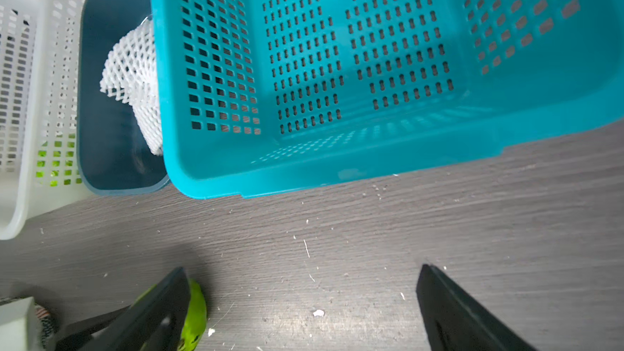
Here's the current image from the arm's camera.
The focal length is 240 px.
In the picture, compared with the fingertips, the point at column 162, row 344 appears lower.
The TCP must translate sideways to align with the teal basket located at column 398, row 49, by 0.08 m right.
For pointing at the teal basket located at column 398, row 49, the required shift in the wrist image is up.
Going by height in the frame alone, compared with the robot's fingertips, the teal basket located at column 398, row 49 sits higher.
